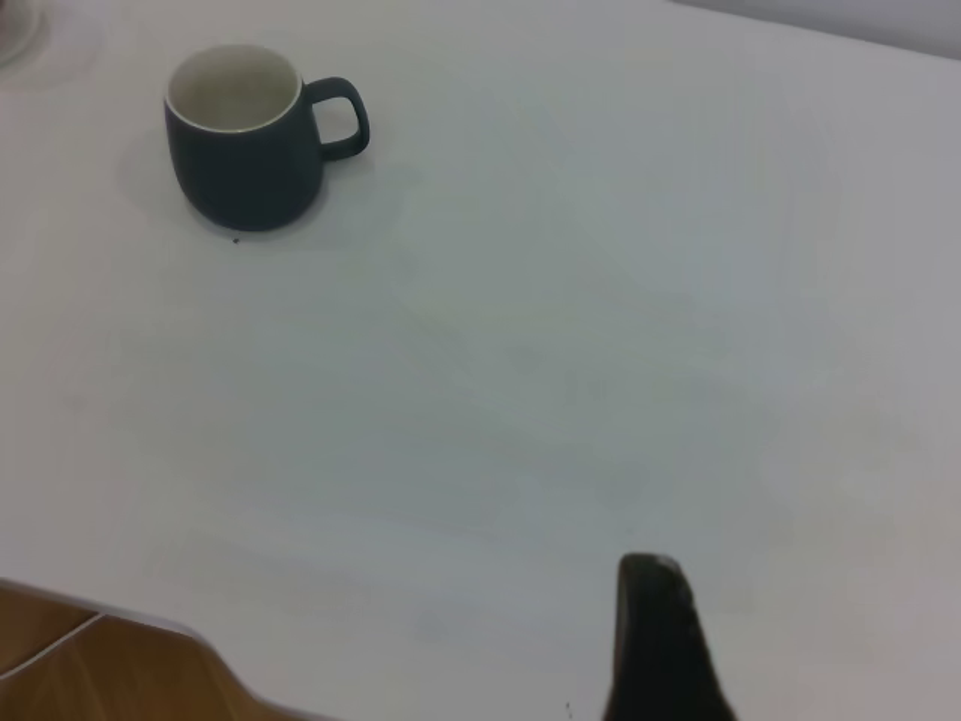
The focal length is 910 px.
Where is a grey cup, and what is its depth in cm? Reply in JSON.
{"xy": [248, 140], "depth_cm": 52.8}
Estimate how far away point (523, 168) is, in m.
0.63
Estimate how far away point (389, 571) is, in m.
0.48
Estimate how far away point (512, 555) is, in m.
0.49
